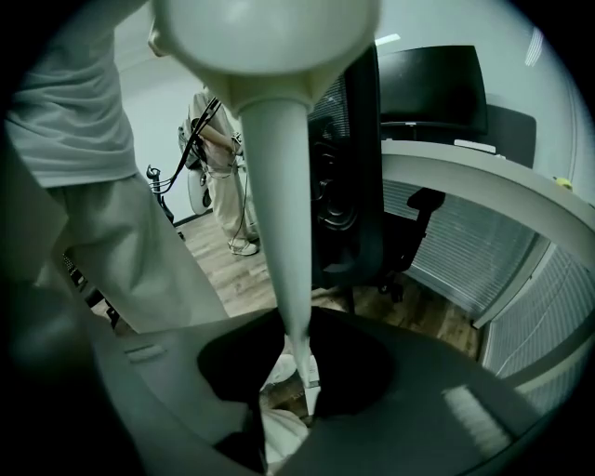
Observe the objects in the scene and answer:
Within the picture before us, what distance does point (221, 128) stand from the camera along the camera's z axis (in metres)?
0.764

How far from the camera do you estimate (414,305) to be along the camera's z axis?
2.053 ft

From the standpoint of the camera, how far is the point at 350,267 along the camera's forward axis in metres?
0.380

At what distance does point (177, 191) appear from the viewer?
1.935 meters

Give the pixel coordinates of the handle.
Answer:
[278,232]

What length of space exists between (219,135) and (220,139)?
3.4 cm

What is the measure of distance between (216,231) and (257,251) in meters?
0.901

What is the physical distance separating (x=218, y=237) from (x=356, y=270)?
5.547ft

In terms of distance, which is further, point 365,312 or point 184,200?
point 184,200

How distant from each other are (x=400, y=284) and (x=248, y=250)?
1.201m

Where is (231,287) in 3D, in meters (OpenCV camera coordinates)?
(-0.481, 0.350, 0.939)

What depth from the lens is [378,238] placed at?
30.3 cm

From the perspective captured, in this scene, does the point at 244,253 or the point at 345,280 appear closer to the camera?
the point at 345,280

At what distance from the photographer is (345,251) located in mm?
394

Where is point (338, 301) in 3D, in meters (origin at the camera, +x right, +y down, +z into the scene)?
(0.238, 0.355, 0.748)

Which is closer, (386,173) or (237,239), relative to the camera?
(386,173)

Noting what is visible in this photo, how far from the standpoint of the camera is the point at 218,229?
1811 mm

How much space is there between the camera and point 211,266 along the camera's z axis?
116.4 centimetres
